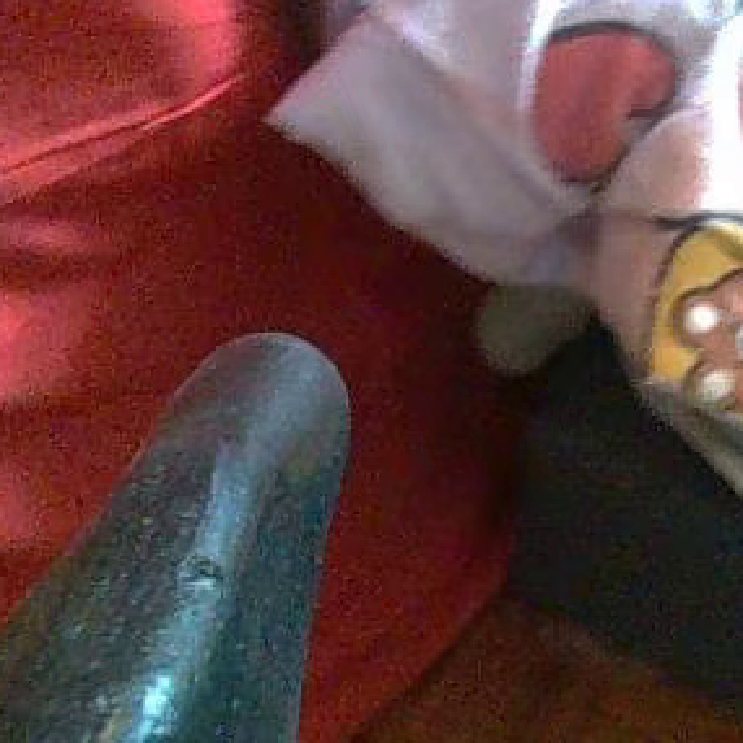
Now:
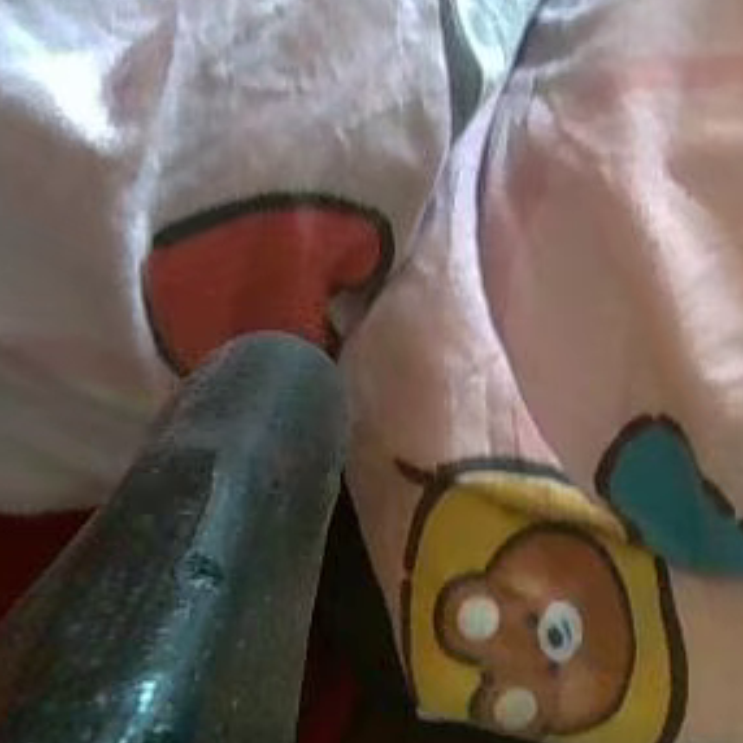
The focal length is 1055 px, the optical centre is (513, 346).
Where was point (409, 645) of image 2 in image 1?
[649, 335]
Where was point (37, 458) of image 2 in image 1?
[430, 178]
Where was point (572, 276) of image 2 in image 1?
out of view
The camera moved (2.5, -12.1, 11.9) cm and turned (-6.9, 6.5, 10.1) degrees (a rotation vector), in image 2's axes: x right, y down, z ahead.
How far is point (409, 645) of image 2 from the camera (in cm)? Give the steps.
Same point in image 1: (649, 335)
Lens distortion: small
With the camera's turn undone = (649, 335) rotated by (6.9, -6.5, -10.1) degrees = (515, 195)
Parallax in y = 195 - 645 = -450 px
Pixels from centre = 195 - 346 = -151 px
Depth = (focal length * move down - pixels from centre * move ahead) / parallax = (1055 * (-12.1) - (-151) * 11.9) / (-450) = (-12765.5 - (-1796.9)) / (-450) = -10968.6 / (-450) = 24.4 cm
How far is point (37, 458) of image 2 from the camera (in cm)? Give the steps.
Same point in image 1: (430, 178)
Lens distortion: small
With the camera's turn undone = (430, 178) rotated by (6.9, -6.5, -10.1) degrees = (263, 70)
Parallax in y = 70 - 458 = -388 px
Pixels from centre = 70 - 346 = -276 px
Depth = (focal length * move down - pixels from centre * move ahead) / parallax = (1055 * (-12.1) - (-276) * 11.9) / (-388) = (-12765.5 - (-3284.4)) / (-388) = -9481.1 / (-388) = 24.4 cm
